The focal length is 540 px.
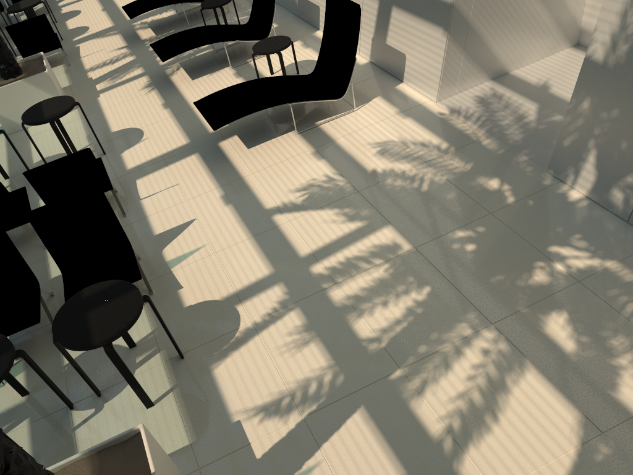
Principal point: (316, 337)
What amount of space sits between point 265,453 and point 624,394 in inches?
97.0

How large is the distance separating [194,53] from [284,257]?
19.7 feet

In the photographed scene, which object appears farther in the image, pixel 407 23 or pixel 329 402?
pixel 407 23

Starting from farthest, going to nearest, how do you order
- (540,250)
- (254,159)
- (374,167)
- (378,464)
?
1. (254,159)
2. (374,167)
3. (540,250)
4. (378,464)

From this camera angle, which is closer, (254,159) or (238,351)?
(238,351)

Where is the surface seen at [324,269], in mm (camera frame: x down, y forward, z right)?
(-633, 4986, 71)

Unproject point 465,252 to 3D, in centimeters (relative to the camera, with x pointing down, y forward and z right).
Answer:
(-76, 479, 132)

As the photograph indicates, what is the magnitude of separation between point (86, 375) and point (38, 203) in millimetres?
3558

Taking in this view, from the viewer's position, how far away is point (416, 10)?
6479 mm

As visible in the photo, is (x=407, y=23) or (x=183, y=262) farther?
(x=407, y=23)

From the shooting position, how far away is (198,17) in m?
10.5

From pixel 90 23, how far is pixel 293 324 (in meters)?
10.6

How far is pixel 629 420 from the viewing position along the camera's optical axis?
3.48 metres

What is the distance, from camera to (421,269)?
4740 millimetres

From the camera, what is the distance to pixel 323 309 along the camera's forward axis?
463 cm

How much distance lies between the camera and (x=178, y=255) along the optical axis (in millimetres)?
5518

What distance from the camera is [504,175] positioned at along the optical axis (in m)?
5.41

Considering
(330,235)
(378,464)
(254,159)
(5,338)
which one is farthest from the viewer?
(254,159)

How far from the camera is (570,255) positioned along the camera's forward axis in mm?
4527

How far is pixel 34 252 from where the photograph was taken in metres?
6.05

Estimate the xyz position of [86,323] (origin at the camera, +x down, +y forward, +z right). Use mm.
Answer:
(-106, 3887, -1656)

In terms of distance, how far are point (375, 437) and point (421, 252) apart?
6.36 feet

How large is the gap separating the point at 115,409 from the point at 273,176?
128 inches
